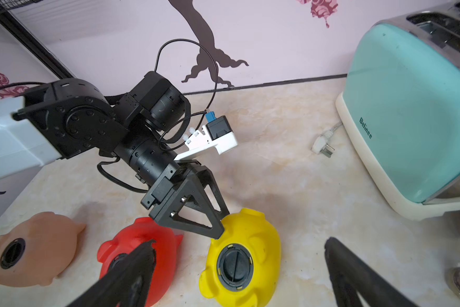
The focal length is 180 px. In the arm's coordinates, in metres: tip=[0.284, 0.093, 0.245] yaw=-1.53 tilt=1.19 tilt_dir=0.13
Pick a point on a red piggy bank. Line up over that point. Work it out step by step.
Red piggy bank: at (143, 230)
Spot straight below the gripper: (269, 285)
Gap right in the image ≈ -0.187 m
Gap up in the image ≈ 0.068 m
Image right, in the arm's axes = (cos(yaw), sin(yaw)) = (cos(-1.53), sin(-1.53)) = (0.041, -0.999)
Image up, in the arm's axes = (-sin(yaw), cos(yaw)) = (0.999, 0.041)
Move = gap right × image right + gap up × image up = -0.187 × (0.041, -0.999) + 0.068 × (0.999, 0.041) = (0.060, 0.190) m
Goal = tip + move = (0.284, 0.093) + (0.060, 0.190) = (0.344, 0.283) m
Length of the move = √(0.060² + 0.190²) = 0.199 m
Lined up to begin with (within 0.02 m)? 0.199 ≥ 0.02, so no
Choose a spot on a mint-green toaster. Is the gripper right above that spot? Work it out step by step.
Mint-green toaster: at (415, 102)
Spot straight below the gripper: (269, 285)
Gap right in the image ≈ 0.206 m
Gap up in the image ≈ 0.161 m
Image right, in the arm's axes = (cos(yaw), sin(yaw)) = (cos(-1.53), sin(-1.53)) = (0.041, -0.999)
Image up, in the arm's axes = (-sin(yaw), cos(yaw)) = (0.999, 0.041)
Move = gap right × image right + gap up × image up = 0.206 × (0.041, -0.999) + 0.161 × (0.999, 0.041) = (0.169, -0.199) m
Goal = tip + move = (0.284, 0.093) + (0.169, -0.199) = (0.453, -0.106) m
Length of the move = √(0.169² + (-0.199)²) = 0.261 m
Lined up (within 0.02 m)? 0.261 ≥ 0.02, so no
